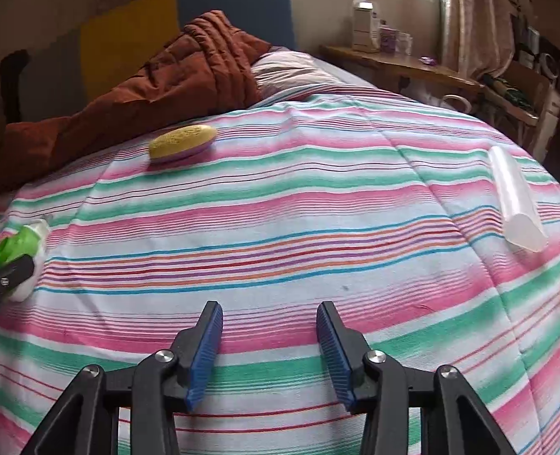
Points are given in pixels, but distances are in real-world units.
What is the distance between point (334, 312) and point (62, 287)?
7.28 inches

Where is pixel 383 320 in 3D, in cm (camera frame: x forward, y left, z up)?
(12.0, -5.5, -4.8)

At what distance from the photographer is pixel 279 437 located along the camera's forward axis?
8.1 centimetres

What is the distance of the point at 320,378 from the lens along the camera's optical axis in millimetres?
101

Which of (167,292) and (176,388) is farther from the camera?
(167,292)

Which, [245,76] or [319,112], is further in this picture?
[245,76]

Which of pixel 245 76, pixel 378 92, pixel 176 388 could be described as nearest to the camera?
pixel 176 388

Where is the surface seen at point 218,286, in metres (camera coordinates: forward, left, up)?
(0.141, 0.035, -0.034)

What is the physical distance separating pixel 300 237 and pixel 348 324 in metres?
0.064

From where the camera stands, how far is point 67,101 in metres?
0.599

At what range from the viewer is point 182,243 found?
16.5 cm

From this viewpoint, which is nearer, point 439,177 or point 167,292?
point 167,292

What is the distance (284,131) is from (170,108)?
0.166 meters

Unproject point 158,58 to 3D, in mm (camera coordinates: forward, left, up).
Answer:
(343, 210, 306)

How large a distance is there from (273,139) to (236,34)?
1.266 ft

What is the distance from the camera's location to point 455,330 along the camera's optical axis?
0.357 ft

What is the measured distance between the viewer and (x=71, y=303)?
125 millimetres

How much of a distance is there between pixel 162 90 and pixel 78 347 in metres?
0.339

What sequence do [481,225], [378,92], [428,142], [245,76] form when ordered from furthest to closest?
[378,92]
[245,76]
[428,142]
[481,225]

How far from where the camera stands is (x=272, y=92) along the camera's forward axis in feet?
1.256

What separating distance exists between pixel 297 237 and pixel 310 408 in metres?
0.103

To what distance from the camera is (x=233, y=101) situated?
0.343 meters

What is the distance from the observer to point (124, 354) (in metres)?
0.106
